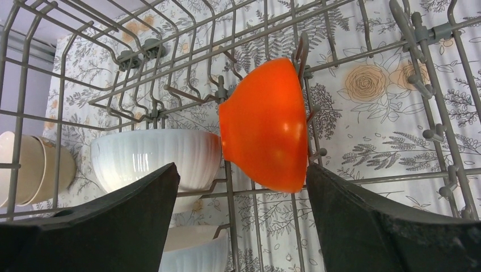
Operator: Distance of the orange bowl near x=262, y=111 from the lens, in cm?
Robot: about 16.7 cm
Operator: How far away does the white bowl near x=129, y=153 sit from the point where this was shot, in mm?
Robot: about 180 mm
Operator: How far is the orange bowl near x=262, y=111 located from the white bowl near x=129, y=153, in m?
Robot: about 0.102 m
